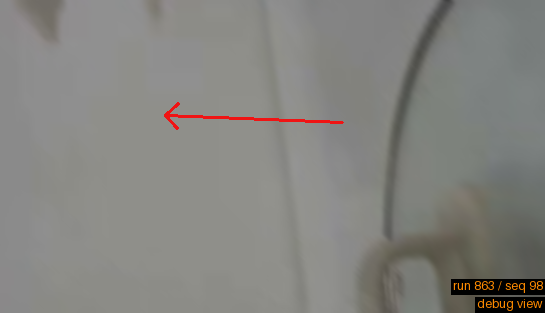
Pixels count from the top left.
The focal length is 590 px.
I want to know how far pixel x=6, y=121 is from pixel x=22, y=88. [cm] 3.8 centimeters
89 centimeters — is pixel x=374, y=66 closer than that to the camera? Yes
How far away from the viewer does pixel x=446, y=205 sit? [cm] 28.5 centimeters
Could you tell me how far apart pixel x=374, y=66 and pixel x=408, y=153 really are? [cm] 6.5 centimeters
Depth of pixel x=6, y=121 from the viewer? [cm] 59.8 centimeters
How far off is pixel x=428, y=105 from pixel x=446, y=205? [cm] 5.1 centimeters
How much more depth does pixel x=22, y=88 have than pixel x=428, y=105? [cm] 30.7 centimeters
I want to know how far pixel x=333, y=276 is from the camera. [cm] 49.5 centimeters
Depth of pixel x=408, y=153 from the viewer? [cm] 32.5 centimeters
